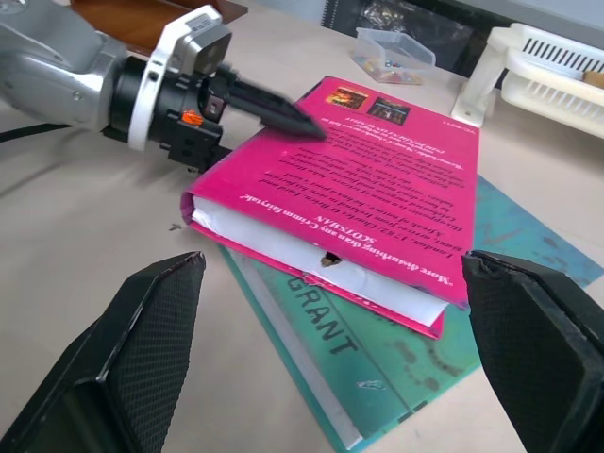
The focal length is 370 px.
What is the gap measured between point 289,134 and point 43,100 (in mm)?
146

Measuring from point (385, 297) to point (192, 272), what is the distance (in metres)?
0.14

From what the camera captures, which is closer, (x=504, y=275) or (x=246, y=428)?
(x=504, y=275)

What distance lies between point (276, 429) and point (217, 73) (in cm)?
20.5

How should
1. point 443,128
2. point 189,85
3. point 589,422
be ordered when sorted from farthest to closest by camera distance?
1. point 443,128
2. point 189,85
3. point 589,422

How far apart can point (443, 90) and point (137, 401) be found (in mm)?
590

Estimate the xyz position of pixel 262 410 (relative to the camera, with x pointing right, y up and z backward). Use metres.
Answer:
(-0.016, -0.086, -0.172)

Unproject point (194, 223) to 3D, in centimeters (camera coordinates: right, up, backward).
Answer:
(-6.1, 0.2, -22.4)

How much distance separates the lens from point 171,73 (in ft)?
0.73

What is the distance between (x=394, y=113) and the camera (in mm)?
323

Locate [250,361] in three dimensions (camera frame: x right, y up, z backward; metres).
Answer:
(-0.024, -0.069, -0.188)

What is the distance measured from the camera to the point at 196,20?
9.10 inches

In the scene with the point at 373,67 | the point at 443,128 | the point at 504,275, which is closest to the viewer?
the point at 504,275

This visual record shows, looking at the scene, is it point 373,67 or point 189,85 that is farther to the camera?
point 373,67

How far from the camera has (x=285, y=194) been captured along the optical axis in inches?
8.39

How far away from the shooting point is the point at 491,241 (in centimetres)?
29.3

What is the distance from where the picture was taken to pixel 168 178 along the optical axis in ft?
0.90

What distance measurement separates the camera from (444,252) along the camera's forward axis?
0.662ft

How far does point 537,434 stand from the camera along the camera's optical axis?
0.216ft

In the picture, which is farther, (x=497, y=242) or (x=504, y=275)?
(x=497, y=242)

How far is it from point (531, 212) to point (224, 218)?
0.966 feet

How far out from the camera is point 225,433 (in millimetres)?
162

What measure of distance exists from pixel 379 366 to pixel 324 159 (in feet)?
0.43
